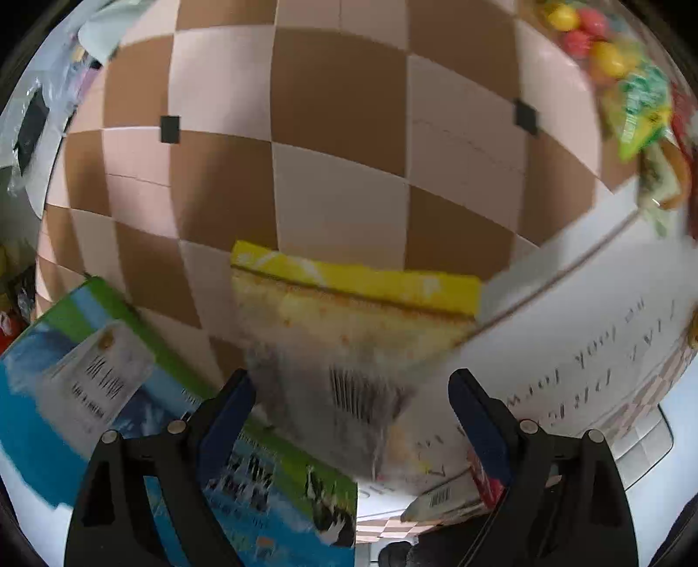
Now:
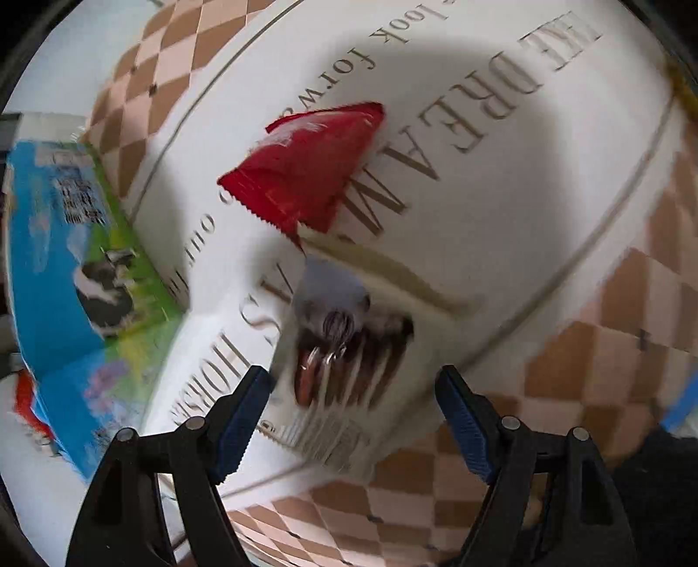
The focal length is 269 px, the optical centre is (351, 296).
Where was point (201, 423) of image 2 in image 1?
on the gripper
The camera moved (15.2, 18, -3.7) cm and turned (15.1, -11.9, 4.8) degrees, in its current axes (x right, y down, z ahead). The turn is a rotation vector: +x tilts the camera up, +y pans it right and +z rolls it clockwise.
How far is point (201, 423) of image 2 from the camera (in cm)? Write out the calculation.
In image 1: it moves with the camera, so can't triangulate
Depth ~ 6.7 cm
